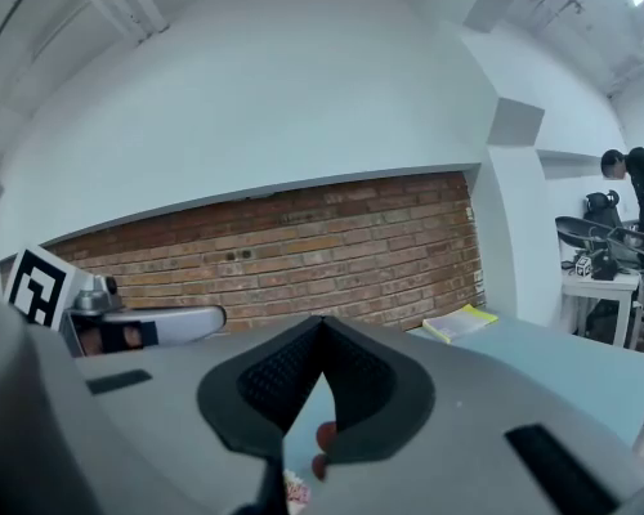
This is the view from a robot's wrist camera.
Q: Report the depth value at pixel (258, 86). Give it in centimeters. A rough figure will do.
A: about 60 centimeters
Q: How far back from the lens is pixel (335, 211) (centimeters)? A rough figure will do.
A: about 78 centimeters
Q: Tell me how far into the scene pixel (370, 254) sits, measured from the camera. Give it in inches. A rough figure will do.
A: about 31 inches
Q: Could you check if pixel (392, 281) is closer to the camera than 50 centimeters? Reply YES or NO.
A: NO
